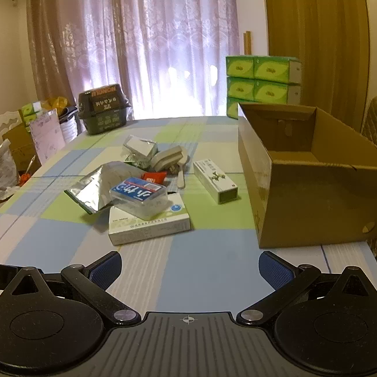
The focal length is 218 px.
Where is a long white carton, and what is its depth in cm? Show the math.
Position in the image: (215, 181)
Endpoints: (205, 189), (224, 172)
Size in pixels = √((224 − 205)² + (189 − 172)²) = 25 px
Real size ≈ 4.6 cm
Distance from the camera = focal length × real size / size in pixels = 218 × 4.6 / 25 = 40.1 cm
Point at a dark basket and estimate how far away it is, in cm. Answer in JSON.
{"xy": [103, 111], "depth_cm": 71.4}
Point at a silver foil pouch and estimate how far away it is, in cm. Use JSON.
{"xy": [93, 187], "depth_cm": 34.9}
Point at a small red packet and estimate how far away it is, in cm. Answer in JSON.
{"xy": [155, 176], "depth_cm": 42.4}
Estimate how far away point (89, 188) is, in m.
0.347
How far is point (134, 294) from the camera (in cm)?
24.2
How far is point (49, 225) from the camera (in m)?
0.357
